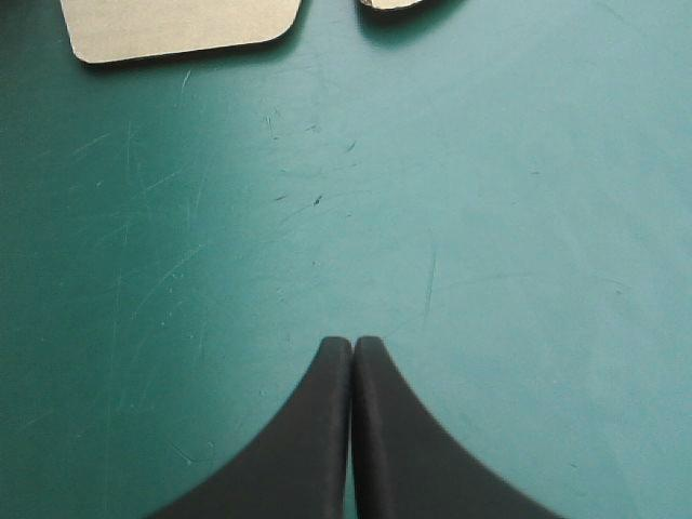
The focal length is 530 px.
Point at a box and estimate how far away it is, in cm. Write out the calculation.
Position in the image: (184, 27)
Endpoints: (68, 32), (284, 32)
Size in the image = 284 − 68 = 216 px
Actual size ≈ 12.1 cm
Distance from the camera = focal length × actual size ÷ size in the image = 530 × 12.1 ÷ 216 = 29.7 cm
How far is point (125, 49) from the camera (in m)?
0.292
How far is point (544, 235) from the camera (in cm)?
23.6
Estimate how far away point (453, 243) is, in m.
0.237
